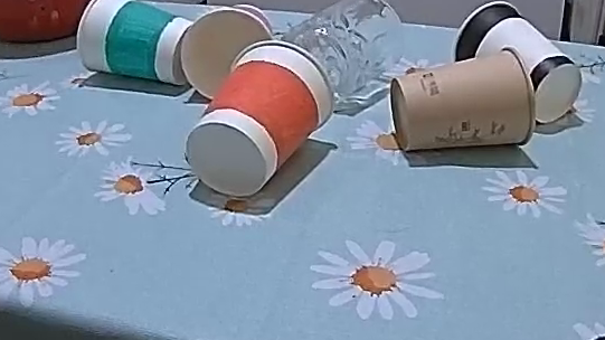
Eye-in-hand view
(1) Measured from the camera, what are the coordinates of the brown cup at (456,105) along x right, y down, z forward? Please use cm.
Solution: [11.0, -3.6, 44.4]
